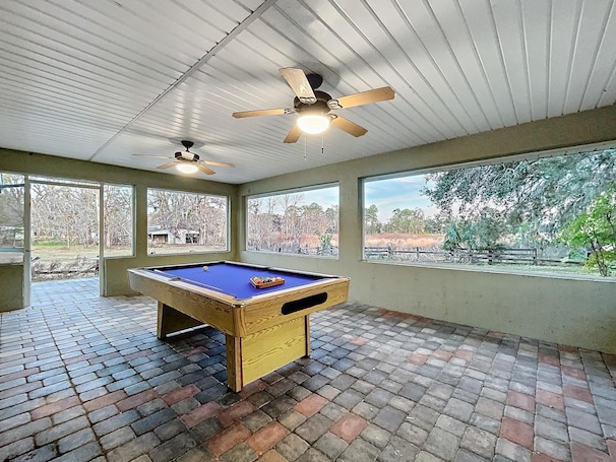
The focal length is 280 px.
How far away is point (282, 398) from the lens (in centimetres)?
213

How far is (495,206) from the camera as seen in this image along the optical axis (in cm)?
365

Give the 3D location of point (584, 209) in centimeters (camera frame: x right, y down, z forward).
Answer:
(304, -24, 307)

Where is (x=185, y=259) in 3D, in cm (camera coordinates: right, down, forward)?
(-274, 64, 638)

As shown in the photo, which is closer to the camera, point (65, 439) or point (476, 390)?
point (65, 439)

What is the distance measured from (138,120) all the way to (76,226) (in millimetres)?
4544

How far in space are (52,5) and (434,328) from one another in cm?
440

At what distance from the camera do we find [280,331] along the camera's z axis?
8.38 feet

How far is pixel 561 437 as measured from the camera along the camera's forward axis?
1.71 meters

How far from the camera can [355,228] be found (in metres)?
4.85

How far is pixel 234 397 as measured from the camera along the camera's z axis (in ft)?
7.03

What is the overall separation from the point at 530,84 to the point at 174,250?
6.45 metres

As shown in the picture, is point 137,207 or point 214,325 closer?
point 214,325

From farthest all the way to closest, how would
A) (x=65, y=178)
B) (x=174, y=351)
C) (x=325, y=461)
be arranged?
(x=65, y=178) → (x=174, y=351) → (x=325, y=461)

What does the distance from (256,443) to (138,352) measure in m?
1.87

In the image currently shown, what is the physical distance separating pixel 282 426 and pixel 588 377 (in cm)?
263

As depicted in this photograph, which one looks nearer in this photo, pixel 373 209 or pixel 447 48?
pixel 447 48

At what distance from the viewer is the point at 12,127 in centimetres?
342

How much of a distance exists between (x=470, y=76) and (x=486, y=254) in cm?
236

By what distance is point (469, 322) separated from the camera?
3682mm

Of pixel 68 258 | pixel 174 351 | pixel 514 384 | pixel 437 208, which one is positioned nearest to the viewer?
pixel 514 384

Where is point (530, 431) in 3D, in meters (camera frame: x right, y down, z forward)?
(1.40, 1.26, 1.76)

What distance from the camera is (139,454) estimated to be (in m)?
1.59
